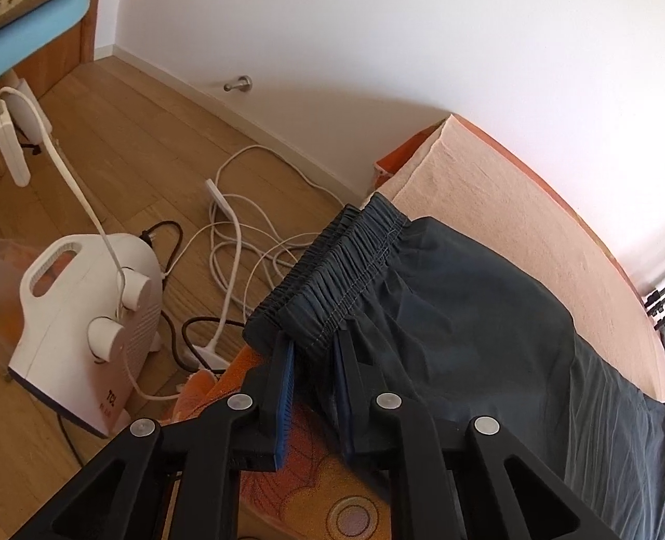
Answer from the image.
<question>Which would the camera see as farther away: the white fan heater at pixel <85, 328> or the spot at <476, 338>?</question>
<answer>white fan heater at pixel <85, 328></answer>
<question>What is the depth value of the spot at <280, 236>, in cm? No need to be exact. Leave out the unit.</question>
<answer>62</answer>
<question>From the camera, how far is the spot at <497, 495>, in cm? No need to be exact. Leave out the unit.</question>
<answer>5</answer>
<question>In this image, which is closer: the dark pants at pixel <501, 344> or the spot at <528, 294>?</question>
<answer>dark pants at pixel <501, 344></answer>
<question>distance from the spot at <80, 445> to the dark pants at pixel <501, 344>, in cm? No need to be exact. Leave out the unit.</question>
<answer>49</answer>
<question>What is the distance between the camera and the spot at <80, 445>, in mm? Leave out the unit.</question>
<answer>283</answer>
